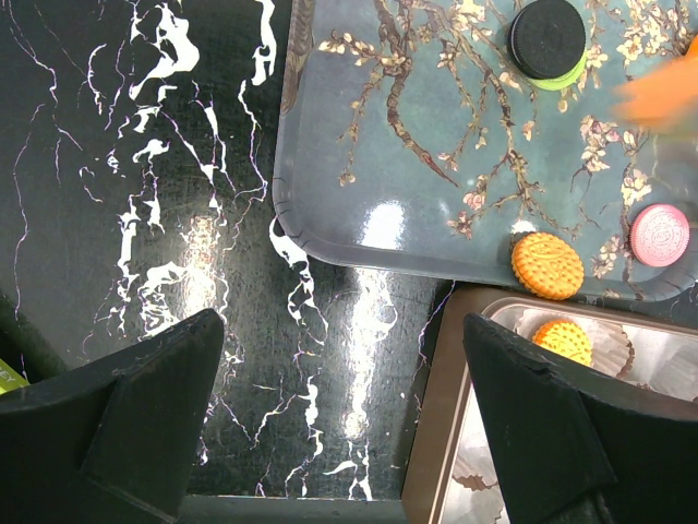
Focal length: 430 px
* **black marbled tabletop in view:** 1
* **green biscuit pixel:** [568, 76]
* **distance between the surface at [444, 81] and the surface at [473, 493] (inches):** 11
* **camera range to the surface at [142, 236] (inches):** 10
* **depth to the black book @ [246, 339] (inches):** no black book visible
